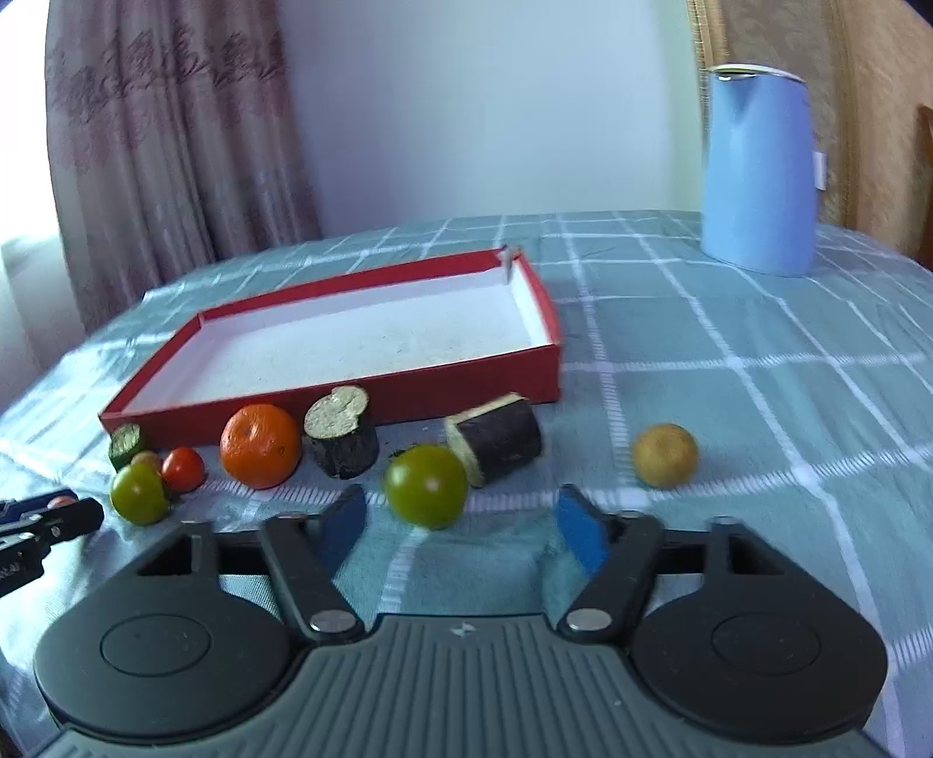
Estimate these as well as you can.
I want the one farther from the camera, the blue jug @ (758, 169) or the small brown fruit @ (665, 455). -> The blue jug
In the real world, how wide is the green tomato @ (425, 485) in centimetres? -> Approximately 3.5 cm
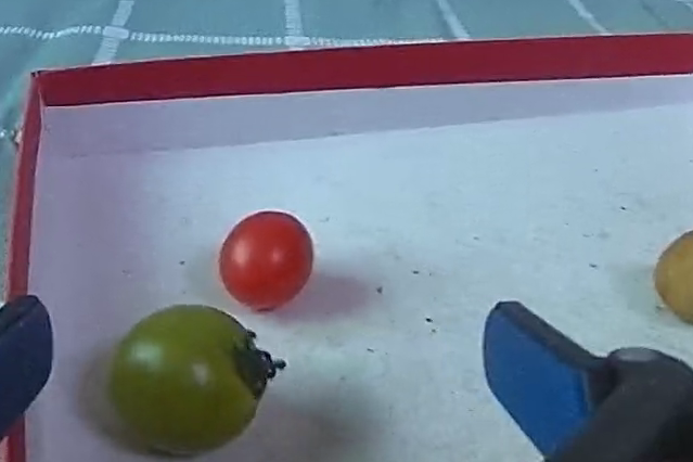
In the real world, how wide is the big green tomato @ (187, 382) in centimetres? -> Approximately 3.4 cm
